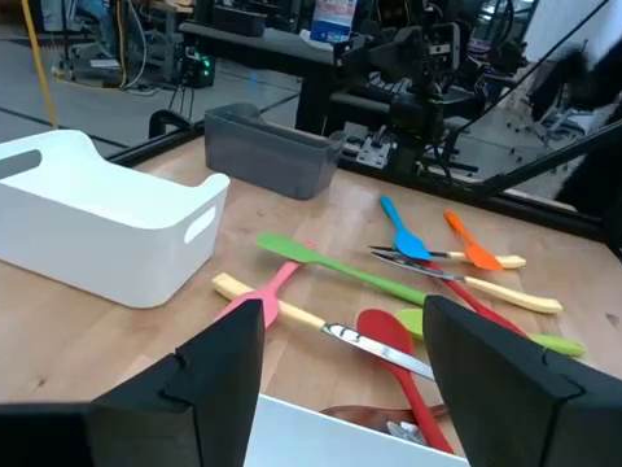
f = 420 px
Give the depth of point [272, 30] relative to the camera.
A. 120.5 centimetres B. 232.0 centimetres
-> A
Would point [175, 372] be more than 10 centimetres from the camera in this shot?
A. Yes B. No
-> B
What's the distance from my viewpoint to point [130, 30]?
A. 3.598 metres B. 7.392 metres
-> A
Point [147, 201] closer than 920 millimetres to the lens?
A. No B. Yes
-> B
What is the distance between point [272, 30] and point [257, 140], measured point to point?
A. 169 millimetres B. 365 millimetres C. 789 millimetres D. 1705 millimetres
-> C
